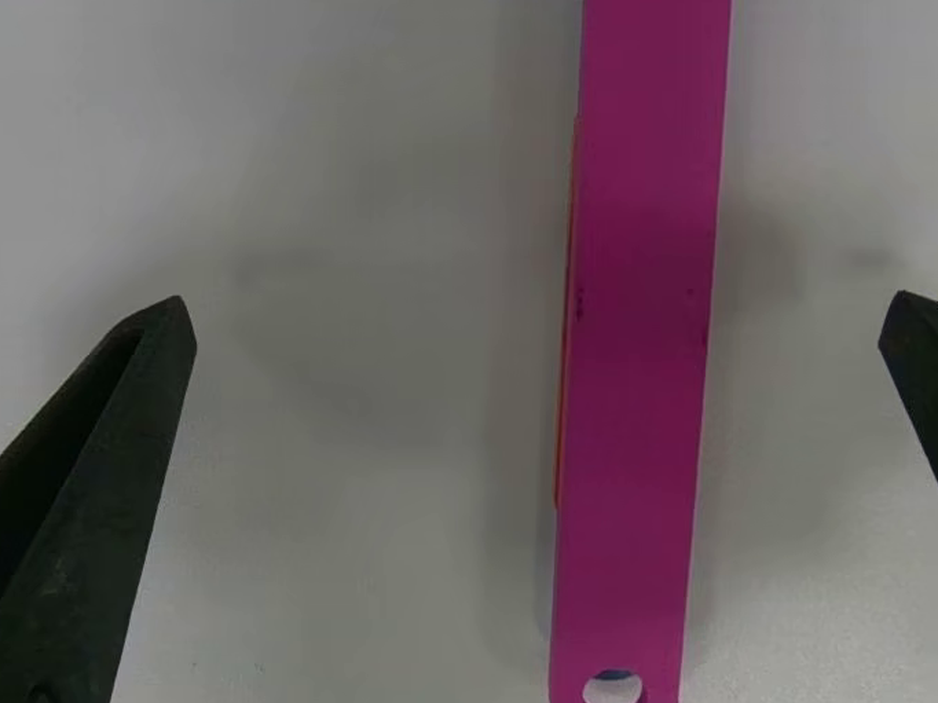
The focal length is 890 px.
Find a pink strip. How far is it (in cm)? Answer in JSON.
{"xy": [647, 157], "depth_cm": 12.1}
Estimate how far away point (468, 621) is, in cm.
14.6
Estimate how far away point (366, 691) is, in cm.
14.8
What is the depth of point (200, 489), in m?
0.144
